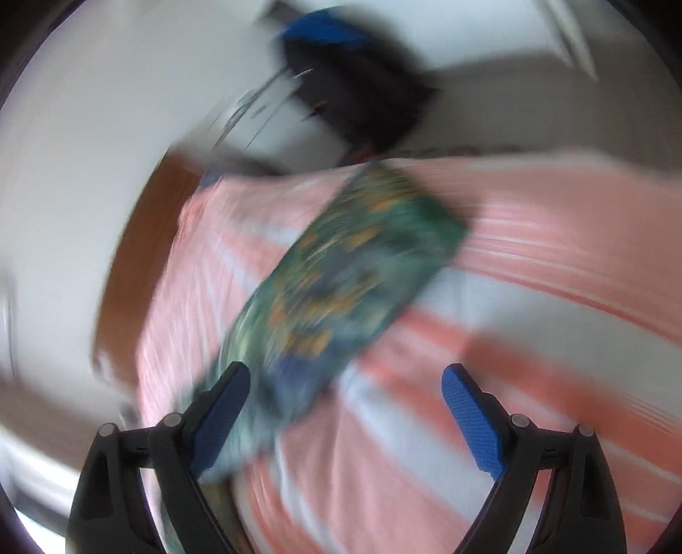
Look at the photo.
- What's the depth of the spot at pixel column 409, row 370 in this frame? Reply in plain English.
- From the lens, the spot at pixel column 409, row 370 is about 136 millimetres away.
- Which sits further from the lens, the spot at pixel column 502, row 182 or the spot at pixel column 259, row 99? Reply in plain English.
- Of the spot at pixel column 259, row 99 and the spot at pixel column 502, row 182, the one farther from the camera is the spot at pixel column 259, row 99.
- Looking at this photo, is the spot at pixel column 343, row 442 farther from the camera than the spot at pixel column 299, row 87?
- no
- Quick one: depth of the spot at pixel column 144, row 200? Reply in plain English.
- The spot at pixel column 144, row 200 sits 1315 millimetres from the camera.
